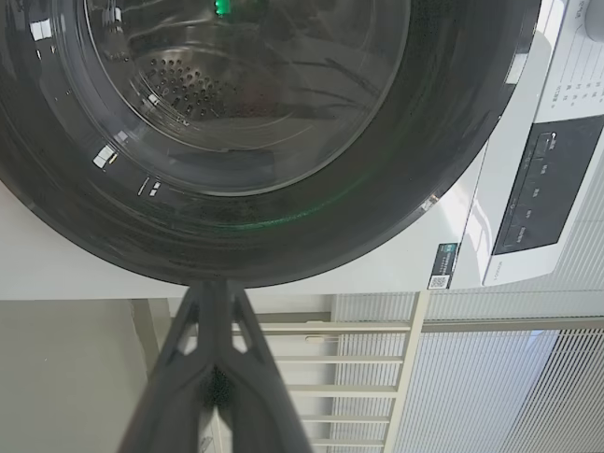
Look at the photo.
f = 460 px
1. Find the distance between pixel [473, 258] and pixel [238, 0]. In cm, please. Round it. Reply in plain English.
Around 37 cm, point to point.
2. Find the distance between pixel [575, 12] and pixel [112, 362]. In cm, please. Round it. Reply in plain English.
Around 139 cm, point to point.
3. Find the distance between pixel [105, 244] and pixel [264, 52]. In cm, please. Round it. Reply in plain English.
Around 24 cm, point to point.
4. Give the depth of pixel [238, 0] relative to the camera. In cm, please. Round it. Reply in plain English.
Roughly 39 cm from the viewpoint.
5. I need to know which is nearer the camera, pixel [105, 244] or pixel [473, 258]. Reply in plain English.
Pretty sure it's pixel [105, 244].
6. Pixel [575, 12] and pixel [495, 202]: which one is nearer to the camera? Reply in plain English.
Pixel [575, 12] is closer to the camera.
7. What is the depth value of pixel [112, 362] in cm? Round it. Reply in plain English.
Estimated at 136 cm.
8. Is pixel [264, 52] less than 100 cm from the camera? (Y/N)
Y
